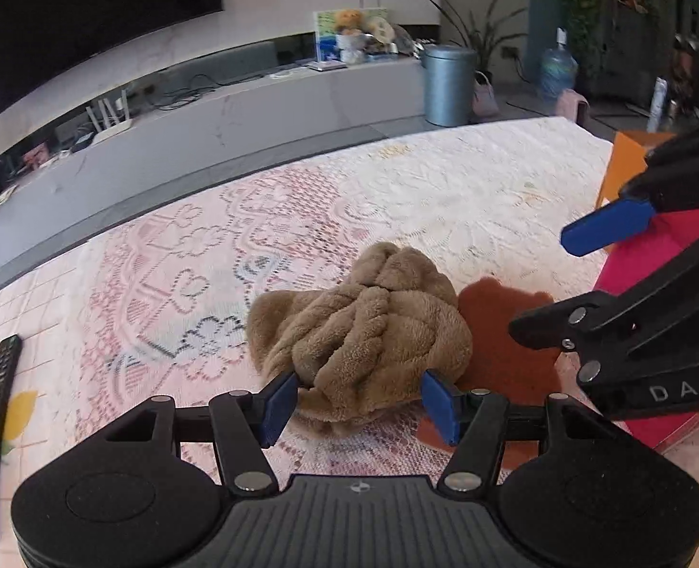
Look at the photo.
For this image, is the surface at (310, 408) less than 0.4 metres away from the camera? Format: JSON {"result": true}
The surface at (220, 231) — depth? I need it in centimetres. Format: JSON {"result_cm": 34.6}
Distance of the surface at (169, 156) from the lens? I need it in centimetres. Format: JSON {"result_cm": 132.4}
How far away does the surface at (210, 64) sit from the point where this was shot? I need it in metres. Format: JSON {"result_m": 1.348}
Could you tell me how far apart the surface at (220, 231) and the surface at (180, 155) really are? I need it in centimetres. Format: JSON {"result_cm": 126.9}
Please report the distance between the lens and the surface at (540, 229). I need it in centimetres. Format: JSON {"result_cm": 30.8}
